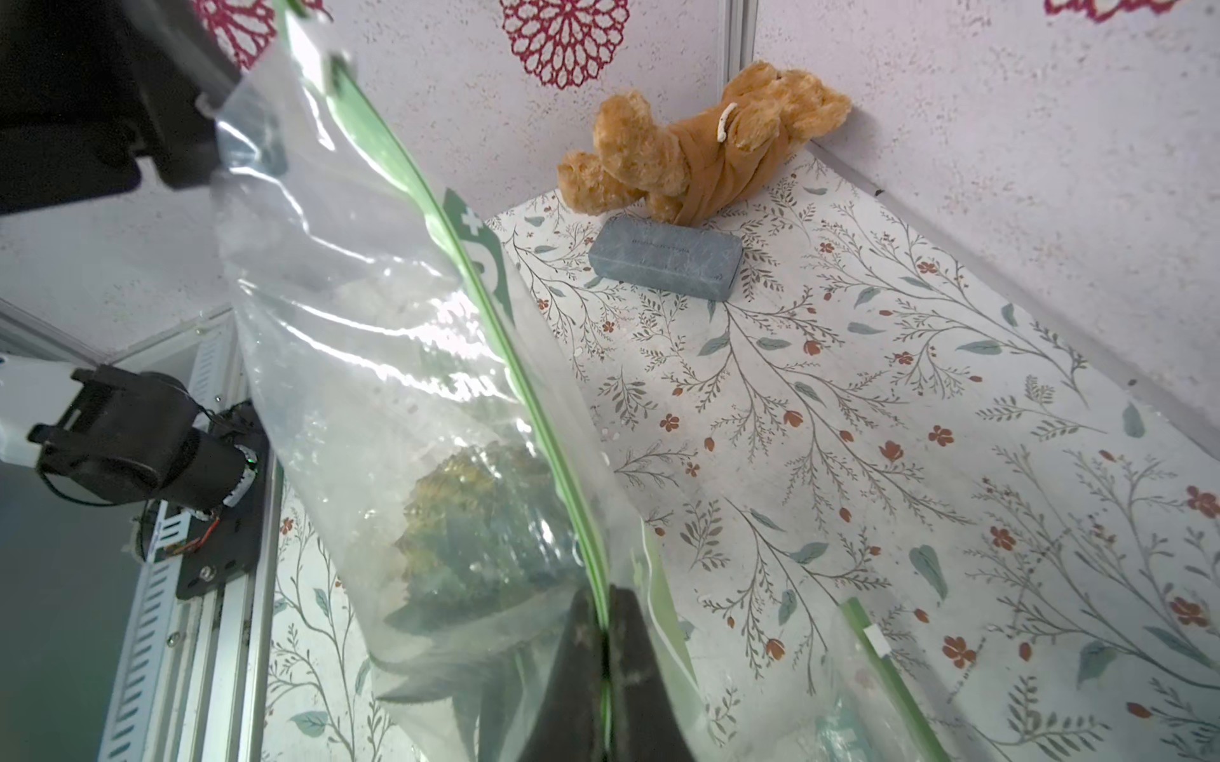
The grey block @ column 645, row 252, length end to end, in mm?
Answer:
161 mm.
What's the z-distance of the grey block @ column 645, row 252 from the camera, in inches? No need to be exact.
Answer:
18 in.
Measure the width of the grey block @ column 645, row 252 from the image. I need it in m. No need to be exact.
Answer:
0.07 m.
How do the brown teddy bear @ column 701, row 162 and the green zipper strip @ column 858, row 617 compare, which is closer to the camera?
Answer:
The green zipper strip.
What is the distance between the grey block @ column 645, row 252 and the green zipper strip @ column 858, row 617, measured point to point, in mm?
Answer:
355 mm.
